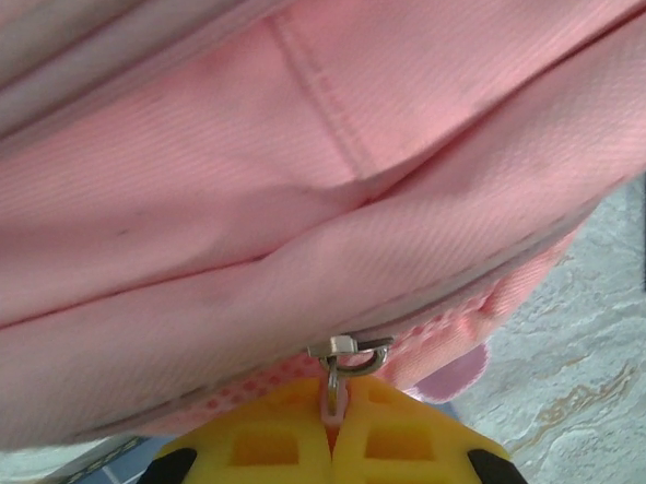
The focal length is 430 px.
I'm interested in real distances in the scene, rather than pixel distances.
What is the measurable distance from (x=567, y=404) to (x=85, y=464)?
0.199 metres

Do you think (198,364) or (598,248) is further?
(598,248)

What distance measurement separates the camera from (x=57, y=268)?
0.079 meters

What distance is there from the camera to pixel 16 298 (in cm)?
7.9

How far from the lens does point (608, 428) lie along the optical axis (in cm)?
19.7

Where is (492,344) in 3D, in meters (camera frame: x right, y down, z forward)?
(0.071, 0.043, 0.180)

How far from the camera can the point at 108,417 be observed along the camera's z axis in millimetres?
79

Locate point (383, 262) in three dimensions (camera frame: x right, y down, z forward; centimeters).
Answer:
(1.1, 0.4, 7.8)

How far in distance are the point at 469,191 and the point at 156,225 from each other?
58 millimetres

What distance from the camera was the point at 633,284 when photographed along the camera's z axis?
0.191 m

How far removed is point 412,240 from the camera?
0.077m

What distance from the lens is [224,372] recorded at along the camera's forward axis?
3.19 inches

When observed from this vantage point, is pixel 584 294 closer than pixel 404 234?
No

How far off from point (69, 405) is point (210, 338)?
0.095ft

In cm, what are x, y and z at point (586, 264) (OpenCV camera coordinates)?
(11.4, 1.0, 18.5)

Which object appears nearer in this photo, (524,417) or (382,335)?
(382,335)

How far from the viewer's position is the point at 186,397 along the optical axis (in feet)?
0.268

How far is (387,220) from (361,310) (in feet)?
0.057

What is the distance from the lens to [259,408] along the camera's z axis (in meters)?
0.077

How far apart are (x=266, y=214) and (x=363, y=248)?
0.065 ft

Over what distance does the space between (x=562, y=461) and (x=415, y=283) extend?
0.174 m
